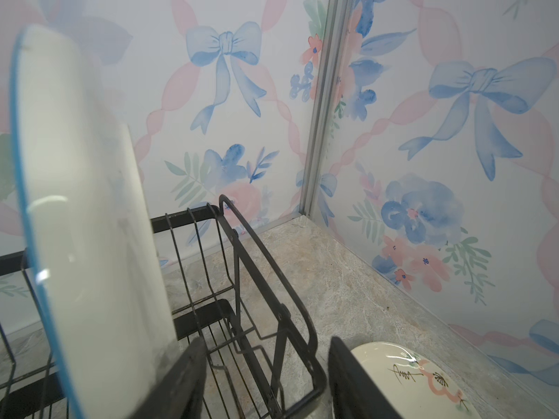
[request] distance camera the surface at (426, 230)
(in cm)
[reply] It's roughly 49.2 centimetres from the lens.
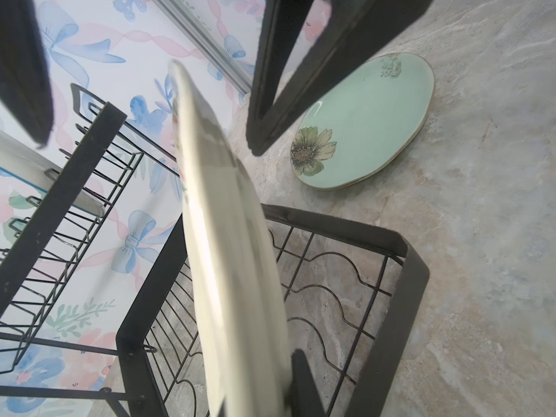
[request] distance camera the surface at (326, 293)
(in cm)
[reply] It's roughly 27.7 centimetres from the lens.
